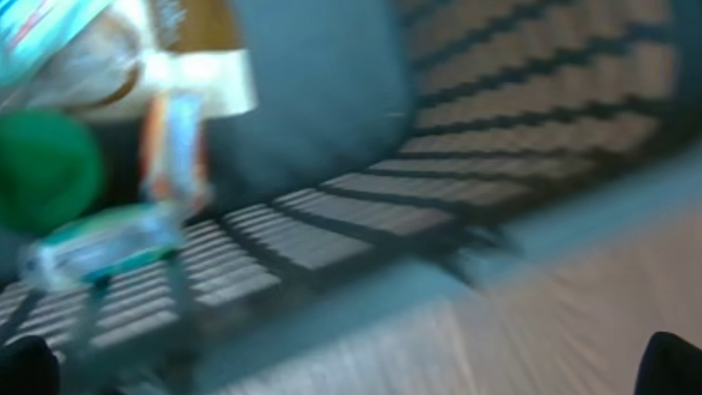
1. From this vantage point, how far off is pixel (31, 180)? Roughly is fine.
Approx. 11 inches.
2. Give me the range from the camera to pixel (294, 52). Roughly is fine.
Approx. 16 inches.
3. I want to know how far pixel (429, 19) is from the camera. Roughly is fine.
Approx. 16 inches.
4. Please tell me the depth of pixel (431, 240) as seen from the camera. Roughly is fine.
Approx. 8 inches.
5. Say how far pixel (294, 52) is from pixel (429, 19). Roughly is fine.
Approx. 4 inches.
6. Pixel (518, 255) and pixel (590, 332): how much farther off is the second one? Roughly is fine.
Approx. 14 inches.
